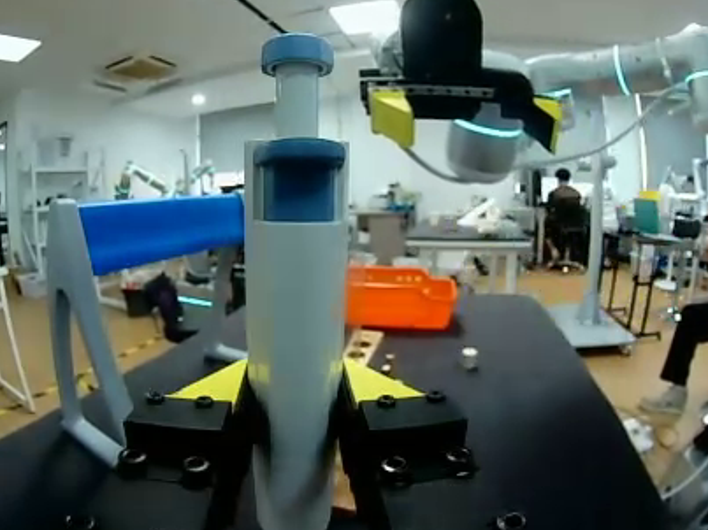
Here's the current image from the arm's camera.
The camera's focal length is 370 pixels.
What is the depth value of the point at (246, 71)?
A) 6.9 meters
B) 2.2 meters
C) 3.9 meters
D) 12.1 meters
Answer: C
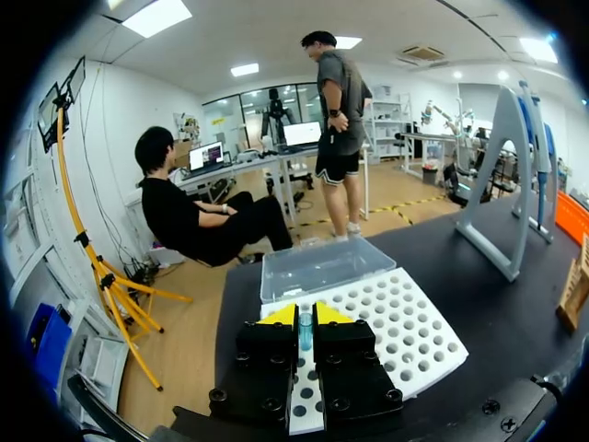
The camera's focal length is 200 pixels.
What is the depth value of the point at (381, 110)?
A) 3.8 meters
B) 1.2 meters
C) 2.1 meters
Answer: A
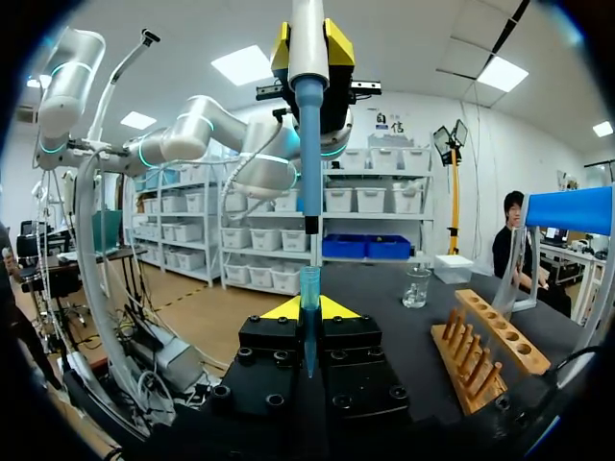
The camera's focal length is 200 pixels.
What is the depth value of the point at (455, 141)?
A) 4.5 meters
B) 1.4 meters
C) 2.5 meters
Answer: B
